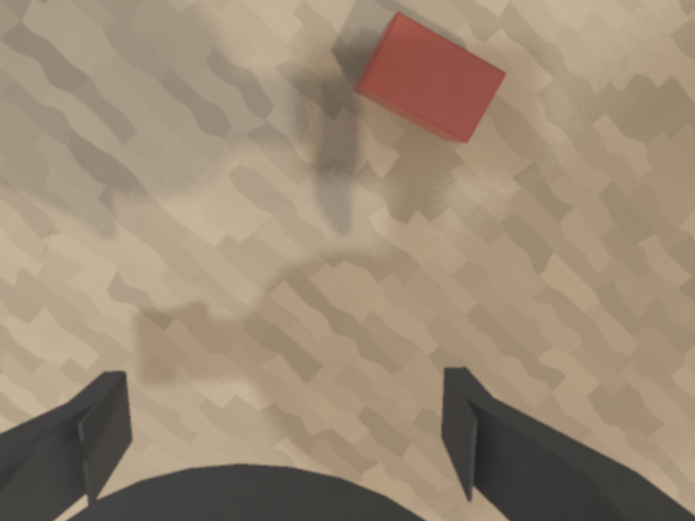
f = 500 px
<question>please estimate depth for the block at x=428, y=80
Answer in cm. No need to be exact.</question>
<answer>Approx. 18 centimeters</answer>
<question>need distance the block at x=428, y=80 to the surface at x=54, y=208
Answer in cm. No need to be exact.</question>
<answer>Approx. 17 centimeters</answer>
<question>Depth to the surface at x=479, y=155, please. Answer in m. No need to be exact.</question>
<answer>Approx. 0.22 meters</answer>
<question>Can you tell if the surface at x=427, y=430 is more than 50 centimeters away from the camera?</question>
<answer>Nope</answer>
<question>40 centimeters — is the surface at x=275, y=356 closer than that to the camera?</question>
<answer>Yep</answer>
